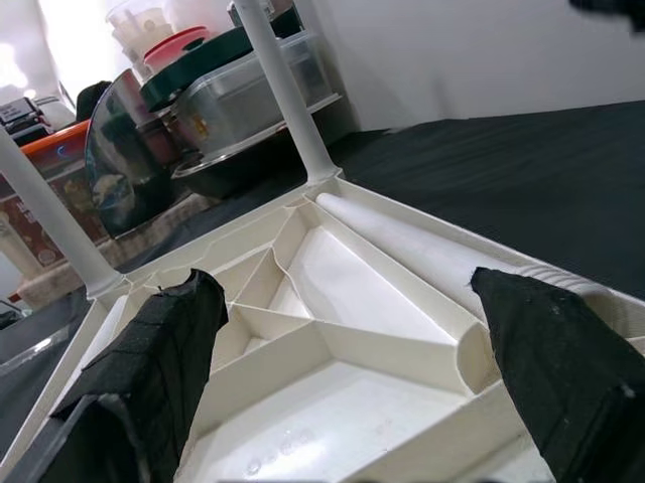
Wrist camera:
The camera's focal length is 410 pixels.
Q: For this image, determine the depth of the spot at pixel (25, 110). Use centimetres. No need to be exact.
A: Roughly 103 cm from the viewpoint.
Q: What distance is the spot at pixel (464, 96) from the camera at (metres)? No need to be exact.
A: Roughly 0.64 m from the viewpoint.
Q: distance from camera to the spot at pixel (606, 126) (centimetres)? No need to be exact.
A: The depth is 43 cm.
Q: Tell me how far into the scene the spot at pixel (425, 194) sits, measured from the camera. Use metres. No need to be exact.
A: The depth is 0.45 m.
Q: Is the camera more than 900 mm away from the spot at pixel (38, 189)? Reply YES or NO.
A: NO.
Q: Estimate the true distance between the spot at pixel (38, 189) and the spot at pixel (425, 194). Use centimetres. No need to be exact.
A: It comes to 44 cm.
